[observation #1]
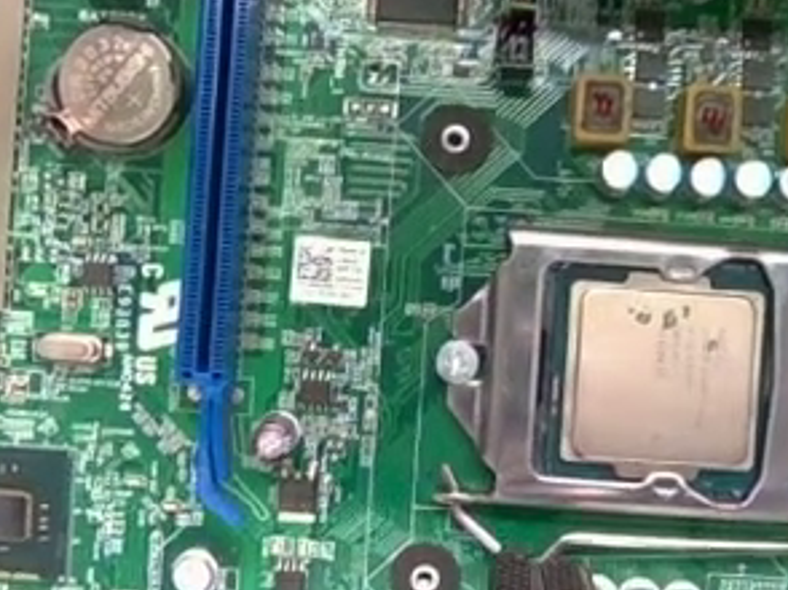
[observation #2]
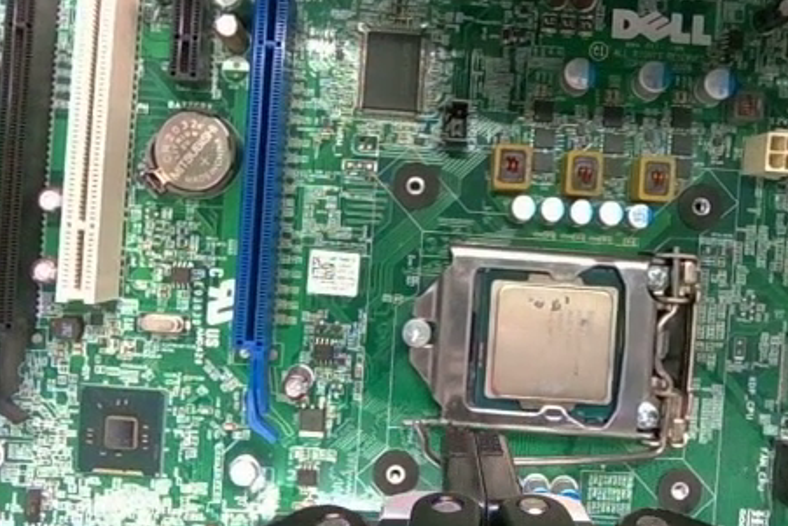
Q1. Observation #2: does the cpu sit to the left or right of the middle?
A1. right

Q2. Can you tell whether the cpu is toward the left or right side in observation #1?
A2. right

